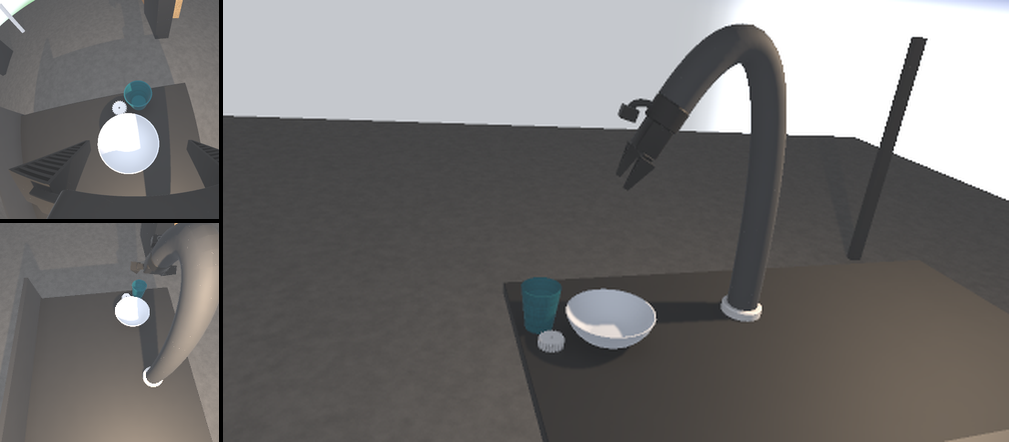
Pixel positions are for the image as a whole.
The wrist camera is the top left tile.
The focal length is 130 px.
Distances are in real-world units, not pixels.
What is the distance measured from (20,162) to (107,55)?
4.226 feet

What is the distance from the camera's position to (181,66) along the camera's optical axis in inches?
45.01

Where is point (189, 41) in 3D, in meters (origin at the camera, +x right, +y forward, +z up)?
(0.925, 1.190, 0.825)

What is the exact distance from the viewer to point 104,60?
1367 mm

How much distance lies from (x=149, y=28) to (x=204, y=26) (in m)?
0.82

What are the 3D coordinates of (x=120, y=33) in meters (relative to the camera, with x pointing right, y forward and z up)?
(0.110, 1.427, 0.954)

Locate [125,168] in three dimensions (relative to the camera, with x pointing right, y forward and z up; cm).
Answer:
(4.3, 36.3, -17.9)

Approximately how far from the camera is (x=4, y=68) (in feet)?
5.99

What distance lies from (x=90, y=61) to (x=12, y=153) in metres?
1.22

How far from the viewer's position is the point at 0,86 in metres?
1.84

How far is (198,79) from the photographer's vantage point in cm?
107.1

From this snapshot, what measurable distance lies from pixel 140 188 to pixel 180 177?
0.460 ft

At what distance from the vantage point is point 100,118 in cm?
45.8

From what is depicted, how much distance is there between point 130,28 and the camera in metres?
1.42

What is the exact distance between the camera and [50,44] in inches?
66.86

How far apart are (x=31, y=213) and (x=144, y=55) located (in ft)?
5.17

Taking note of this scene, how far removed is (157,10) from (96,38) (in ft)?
2.75

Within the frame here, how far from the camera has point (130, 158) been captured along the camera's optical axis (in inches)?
15.51
